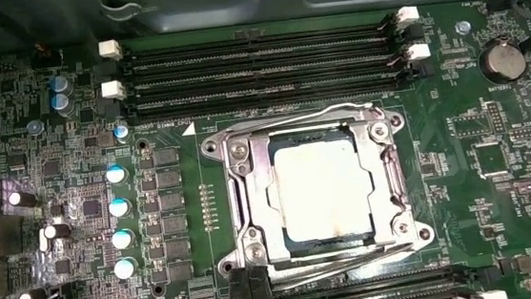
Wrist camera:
Question: In this picture, how far from the camera is the board located at <65, 180>? Reply in plain English.
Answer: The board located at <65, 180> lies at roughly 7.0 inches from the camera.

Question: Is the width of the cpu located at <320, 190> above 0.8 inches? Return a boolean.
Answer: true

